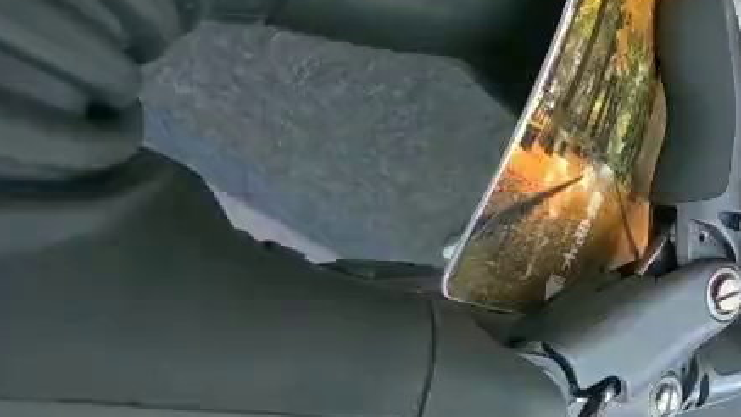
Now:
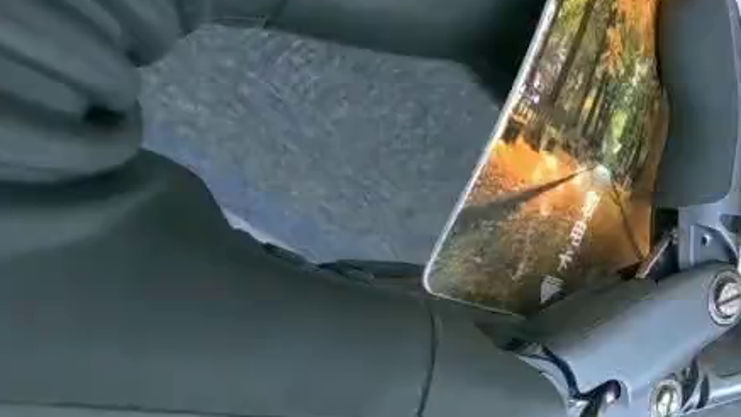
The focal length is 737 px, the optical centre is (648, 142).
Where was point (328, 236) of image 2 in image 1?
[328, 217]
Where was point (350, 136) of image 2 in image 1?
[347, 114]
